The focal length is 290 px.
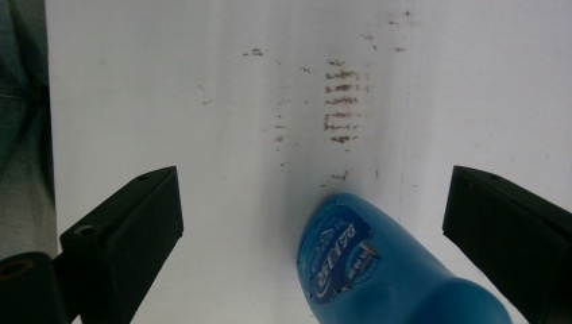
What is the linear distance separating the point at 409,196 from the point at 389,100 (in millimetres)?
92

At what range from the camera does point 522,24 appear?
0.883ft

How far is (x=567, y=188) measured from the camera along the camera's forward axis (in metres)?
0.295

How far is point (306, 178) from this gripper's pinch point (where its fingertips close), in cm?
15.1

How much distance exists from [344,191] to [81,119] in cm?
23.0

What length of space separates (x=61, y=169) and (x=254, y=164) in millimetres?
158

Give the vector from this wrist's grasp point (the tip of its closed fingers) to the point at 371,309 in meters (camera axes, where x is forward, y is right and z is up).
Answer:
(0.029, 0.033, -0.065)

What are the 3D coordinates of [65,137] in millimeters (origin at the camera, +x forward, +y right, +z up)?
(236, -179, 20)

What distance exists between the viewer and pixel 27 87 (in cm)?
37.7

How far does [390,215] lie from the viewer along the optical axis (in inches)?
10.87

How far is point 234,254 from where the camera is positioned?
0.865 ft

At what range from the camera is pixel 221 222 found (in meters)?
0.259

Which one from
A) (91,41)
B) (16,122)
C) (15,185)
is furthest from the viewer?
(16,122)

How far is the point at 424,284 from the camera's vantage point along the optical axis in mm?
128

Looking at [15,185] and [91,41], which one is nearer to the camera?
[91,41]

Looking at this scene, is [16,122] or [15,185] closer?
[15,185]

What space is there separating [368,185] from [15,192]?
39.3cm

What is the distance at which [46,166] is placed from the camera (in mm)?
355

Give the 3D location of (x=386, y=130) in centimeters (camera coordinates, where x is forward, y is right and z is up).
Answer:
(26.6, 9.2, 2.8)

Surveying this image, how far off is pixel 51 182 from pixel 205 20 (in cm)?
27.9

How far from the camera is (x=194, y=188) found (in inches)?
9.96

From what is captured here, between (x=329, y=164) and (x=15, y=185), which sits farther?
(x=15, y=185)

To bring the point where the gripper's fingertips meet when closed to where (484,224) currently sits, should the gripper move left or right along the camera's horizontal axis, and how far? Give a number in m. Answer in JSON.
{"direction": "right", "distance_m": 0.048}

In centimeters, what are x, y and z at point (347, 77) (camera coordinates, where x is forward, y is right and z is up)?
(25.6, 5.4, 7.3)

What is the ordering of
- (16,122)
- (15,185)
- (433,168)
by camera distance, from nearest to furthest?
(433,168) < (15,185) < (16,122)

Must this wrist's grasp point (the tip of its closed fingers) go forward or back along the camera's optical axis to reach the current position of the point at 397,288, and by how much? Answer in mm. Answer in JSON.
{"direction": "forward", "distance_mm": 23}

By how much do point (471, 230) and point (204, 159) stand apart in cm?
20.7
